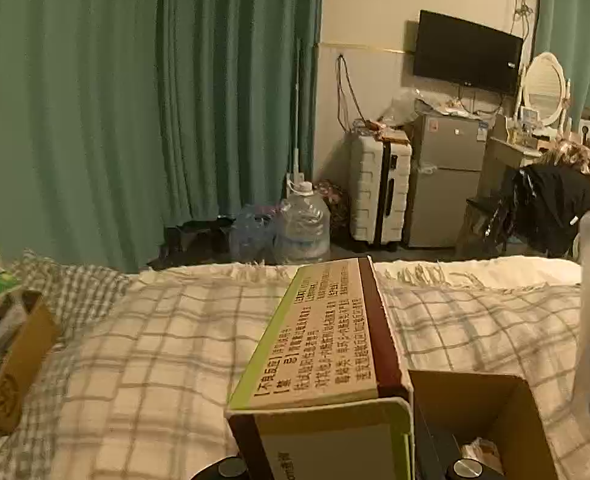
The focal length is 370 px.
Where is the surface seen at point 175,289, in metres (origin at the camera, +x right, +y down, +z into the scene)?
(-0.190, 0.072, 0.567)

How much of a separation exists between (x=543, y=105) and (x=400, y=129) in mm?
1111

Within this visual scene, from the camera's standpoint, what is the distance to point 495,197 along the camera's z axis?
1.58 m

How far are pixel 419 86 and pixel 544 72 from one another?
0.92 meters

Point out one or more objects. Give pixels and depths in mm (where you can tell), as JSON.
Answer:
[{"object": "bed stand water jugs", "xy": [300, 227]}, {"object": "checked blanket", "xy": [149, 362], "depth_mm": 384}, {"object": "open cardboard box", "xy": [507, 423], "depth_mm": 291}]

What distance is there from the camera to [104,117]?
135.8 cm

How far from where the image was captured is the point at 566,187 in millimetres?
1183

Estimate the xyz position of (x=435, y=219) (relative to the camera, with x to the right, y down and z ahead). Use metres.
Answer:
(0.797, -0.133, 2.041)

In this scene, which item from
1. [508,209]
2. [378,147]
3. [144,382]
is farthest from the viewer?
[378,147]

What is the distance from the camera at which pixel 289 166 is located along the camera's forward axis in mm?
2352

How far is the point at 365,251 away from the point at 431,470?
2.05 meters

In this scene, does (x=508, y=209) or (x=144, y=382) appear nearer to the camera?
(x=144, y=382)

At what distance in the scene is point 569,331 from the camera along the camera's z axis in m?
0.39

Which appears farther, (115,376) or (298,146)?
(298,146)

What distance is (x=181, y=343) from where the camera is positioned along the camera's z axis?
1.416 feet

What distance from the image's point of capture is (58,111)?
3.264 ft

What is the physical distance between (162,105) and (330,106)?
100.1cm

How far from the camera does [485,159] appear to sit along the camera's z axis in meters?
2.07
